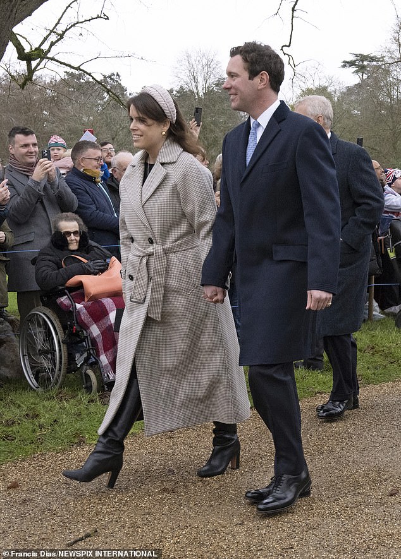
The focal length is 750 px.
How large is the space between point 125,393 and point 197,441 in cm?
113

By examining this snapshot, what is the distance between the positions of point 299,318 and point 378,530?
1020 mm

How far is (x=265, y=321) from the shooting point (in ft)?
11.6

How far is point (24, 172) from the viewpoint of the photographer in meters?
7.05

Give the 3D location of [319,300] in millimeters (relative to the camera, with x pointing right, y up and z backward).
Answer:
(547, -96, -3420)

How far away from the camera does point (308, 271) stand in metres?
3.45

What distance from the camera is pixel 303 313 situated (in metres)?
3.59

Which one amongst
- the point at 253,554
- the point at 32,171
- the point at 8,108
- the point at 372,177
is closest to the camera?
the point at 253,554

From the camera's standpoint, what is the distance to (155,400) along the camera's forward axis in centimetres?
405

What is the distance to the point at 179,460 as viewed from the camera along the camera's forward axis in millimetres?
4602

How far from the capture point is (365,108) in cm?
2991

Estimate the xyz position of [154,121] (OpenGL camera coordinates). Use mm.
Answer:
(-255, 868, -4090)

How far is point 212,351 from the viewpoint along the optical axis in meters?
4.13

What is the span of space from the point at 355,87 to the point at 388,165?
214 inches

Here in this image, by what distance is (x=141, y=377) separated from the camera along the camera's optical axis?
4.03 metres

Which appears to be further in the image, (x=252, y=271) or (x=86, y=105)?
(x=86, y=105)

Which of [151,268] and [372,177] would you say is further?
[372,177]

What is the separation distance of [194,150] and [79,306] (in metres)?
2.32

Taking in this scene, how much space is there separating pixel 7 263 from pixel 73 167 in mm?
1495

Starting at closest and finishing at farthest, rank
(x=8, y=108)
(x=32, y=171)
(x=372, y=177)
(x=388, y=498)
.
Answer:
(x=388, y=498), (x=372, y=177), (x=32, y=171), (x=8, y=108)

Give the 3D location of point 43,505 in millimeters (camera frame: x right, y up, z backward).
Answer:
(-821, -1183, -3893)

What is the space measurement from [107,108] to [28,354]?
748 inches

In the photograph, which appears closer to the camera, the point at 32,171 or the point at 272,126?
the point at 272,126
